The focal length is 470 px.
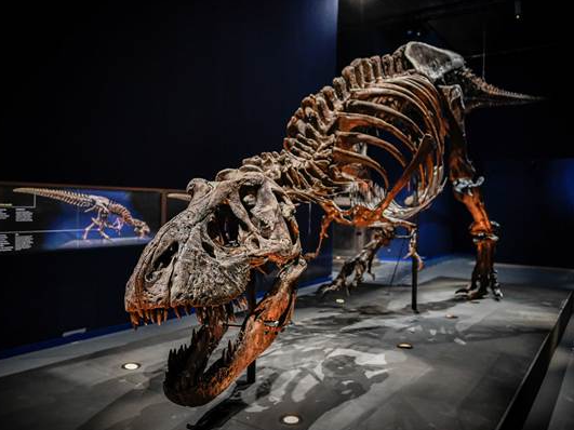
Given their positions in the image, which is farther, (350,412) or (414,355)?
(414,355)

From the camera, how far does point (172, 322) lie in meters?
5.85

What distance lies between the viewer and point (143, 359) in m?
4.28

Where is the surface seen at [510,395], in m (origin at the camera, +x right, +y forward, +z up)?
(1.68, 3.57, -1.36)

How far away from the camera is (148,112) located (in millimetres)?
5615

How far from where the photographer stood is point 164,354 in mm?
4409

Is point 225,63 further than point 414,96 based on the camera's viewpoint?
Yes

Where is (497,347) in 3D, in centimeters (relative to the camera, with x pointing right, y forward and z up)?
(213, 479, -134)

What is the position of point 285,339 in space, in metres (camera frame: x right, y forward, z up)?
(-0.01, 4.92, -1.29)

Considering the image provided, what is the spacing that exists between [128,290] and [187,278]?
30cm

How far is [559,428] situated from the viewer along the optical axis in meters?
3.62

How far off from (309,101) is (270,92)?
10.6ft

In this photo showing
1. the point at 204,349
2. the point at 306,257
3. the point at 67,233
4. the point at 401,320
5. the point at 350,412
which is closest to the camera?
the point at 204,349

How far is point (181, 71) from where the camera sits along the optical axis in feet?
19.7

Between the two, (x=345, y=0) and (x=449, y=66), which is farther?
(x=345, y=0)

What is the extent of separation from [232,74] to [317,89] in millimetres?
2299

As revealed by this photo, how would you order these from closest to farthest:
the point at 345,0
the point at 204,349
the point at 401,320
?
the point at 204,349
the point at 401,320
the point at 345,0

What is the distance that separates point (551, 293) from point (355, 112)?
5250 mm

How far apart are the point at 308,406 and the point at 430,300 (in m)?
4.33

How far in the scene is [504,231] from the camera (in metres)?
13.4

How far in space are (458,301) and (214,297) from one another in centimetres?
559

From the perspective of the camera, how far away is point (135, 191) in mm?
5485

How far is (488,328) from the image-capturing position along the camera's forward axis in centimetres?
550
